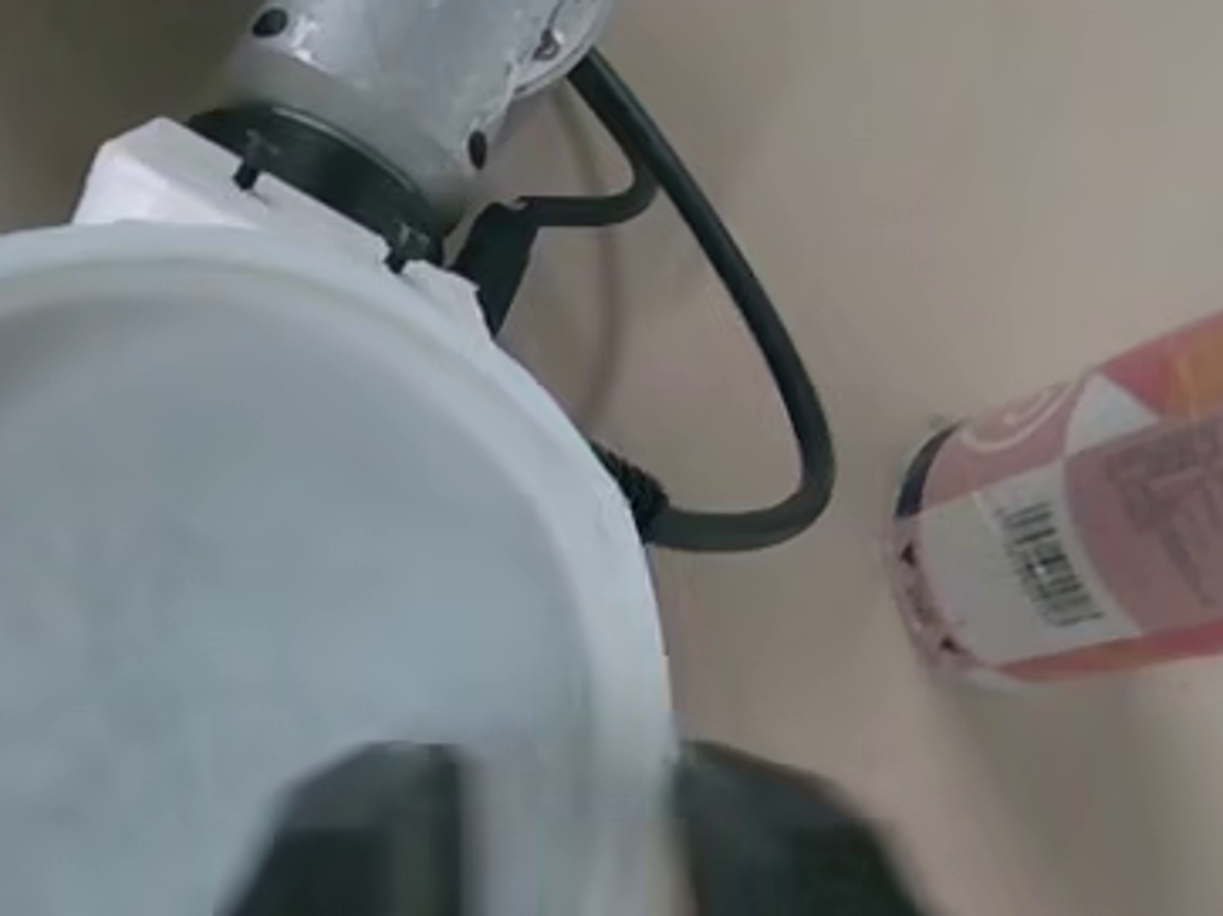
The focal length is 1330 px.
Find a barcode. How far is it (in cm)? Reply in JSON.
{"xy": [1049, 572], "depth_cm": 26.7}
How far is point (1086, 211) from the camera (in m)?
0.341
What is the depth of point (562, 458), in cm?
10.0
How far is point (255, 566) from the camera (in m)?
0.110
